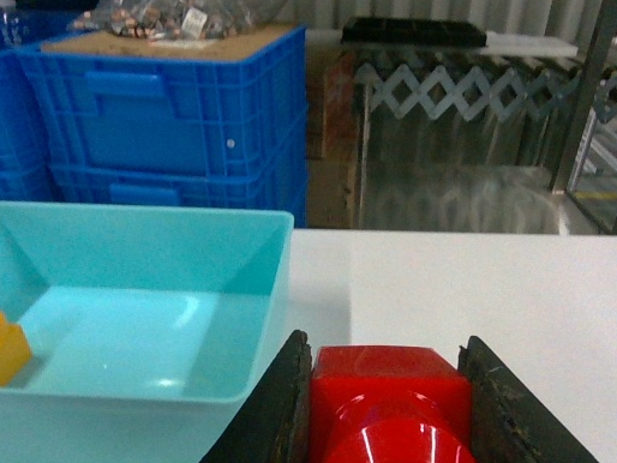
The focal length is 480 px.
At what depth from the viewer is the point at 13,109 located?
68.1 cm

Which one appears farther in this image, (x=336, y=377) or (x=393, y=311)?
(x=393, y=311)

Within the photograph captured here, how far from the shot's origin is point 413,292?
0.548m

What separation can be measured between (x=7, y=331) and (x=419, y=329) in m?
0.377

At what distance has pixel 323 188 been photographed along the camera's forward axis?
44.50 inches

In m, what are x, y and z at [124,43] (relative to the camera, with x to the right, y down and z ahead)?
(-0.286, -0.292, 0.772)

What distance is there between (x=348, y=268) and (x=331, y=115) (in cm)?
61.7

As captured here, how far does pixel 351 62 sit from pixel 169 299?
0.911 metres

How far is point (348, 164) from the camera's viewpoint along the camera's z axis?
1.114 m

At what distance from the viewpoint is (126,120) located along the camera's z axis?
675mm

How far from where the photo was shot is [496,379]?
79mm

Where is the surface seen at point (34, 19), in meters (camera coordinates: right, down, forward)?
(-0.523, -0.405, 0.960)

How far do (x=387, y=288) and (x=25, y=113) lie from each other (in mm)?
557

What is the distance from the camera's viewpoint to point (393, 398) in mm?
83

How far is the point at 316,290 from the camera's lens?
0.544 meters

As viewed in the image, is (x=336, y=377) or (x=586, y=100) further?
(x=586, y=100)

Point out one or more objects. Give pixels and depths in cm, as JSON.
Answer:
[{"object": "folding lattice barrier", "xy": [484, 91], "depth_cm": 149.5}]

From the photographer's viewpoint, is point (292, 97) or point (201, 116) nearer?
point (201, 116)
